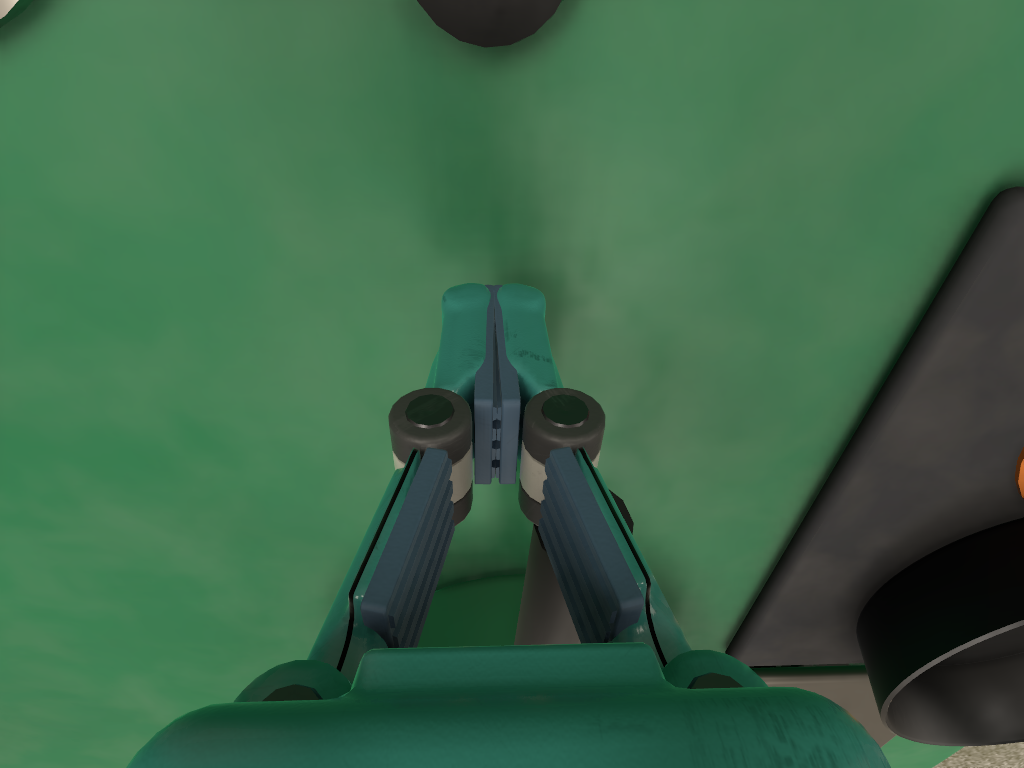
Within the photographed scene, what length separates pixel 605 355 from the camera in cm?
19.1

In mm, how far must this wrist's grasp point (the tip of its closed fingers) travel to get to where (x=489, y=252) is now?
43

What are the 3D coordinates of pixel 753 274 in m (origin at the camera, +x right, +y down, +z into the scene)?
(0.074, -0.034, 0.174)

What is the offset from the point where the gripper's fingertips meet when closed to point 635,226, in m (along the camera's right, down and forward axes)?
(0.040, -0.038, 0.026)

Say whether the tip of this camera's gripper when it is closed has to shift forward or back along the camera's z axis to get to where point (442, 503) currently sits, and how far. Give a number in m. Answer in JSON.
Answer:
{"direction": "back", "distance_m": 0.040}

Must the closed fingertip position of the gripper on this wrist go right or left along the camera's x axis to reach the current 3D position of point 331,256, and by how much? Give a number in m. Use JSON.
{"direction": "left", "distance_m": 0.048}

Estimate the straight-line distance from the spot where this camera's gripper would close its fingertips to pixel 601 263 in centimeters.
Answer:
5.4

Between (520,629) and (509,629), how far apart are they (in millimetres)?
75

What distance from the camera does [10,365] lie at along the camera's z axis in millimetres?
183

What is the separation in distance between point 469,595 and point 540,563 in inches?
6.00

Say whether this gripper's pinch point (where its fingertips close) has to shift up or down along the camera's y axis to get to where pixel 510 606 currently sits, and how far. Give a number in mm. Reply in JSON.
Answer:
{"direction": "down", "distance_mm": 106}

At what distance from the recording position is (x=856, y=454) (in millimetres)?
216

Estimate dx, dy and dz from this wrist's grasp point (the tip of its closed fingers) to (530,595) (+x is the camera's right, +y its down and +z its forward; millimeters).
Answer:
(9, 61, 9)

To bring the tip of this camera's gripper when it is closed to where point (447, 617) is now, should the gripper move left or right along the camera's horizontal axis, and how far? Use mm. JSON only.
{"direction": "left", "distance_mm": 25}

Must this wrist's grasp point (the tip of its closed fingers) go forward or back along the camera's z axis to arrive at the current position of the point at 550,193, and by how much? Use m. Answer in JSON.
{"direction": "forward", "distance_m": 0.019}

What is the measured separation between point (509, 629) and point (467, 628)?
0.019m

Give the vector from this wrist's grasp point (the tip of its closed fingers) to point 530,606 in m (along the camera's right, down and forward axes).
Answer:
(0.009, 0.065, 0.013)

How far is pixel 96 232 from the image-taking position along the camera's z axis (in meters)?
0.156

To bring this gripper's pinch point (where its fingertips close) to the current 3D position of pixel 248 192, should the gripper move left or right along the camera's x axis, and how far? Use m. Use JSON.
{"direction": "left", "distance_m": 0.066}

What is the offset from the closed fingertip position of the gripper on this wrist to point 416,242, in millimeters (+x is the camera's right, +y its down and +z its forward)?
(-23, -34, 26)
